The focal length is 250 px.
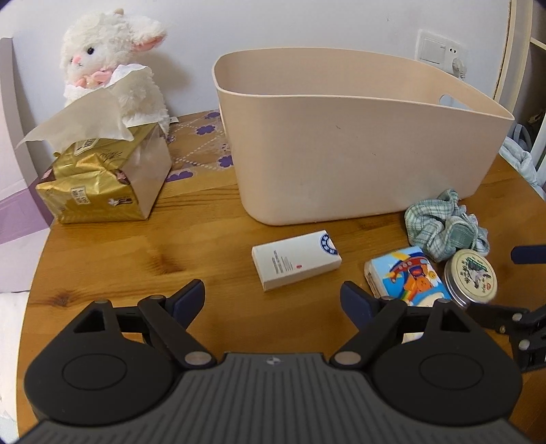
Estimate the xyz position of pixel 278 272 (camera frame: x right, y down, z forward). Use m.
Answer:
(0.003, 0.034, 0.173)

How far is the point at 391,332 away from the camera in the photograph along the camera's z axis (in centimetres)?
7.5

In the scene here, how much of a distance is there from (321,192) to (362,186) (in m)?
0.03

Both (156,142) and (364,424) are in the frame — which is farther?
(156,142)

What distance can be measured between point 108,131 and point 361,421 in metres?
0.28

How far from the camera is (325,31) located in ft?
1.14

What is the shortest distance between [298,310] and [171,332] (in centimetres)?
11.1

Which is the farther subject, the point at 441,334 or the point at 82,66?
the point at 82,66

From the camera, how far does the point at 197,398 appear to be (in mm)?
45

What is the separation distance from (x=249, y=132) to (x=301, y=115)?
0.03m

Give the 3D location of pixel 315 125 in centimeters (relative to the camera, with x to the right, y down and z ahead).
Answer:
(2.3, -5.6, 13.6)

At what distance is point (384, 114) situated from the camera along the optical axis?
0.13 m

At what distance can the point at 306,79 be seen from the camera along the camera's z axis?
29.1cm

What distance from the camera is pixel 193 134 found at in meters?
0.35

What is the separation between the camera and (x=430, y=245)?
177 mm

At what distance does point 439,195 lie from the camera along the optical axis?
8.15 inches

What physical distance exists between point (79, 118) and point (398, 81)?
403 millimetres

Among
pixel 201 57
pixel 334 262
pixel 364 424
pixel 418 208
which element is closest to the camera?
pixel 364 424

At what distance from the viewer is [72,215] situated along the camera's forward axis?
0.22 m

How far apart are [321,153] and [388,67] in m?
0.26

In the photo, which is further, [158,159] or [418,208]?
[158,159]

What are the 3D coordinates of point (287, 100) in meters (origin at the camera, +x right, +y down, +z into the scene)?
(0.007, -0.065, 0.123)

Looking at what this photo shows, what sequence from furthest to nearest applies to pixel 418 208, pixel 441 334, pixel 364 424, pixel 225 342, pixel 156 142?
1. pixel 156 142
2. pixel 418 208
3. pixel 225 342
4. pixel 441 334
5. pixel 364 424
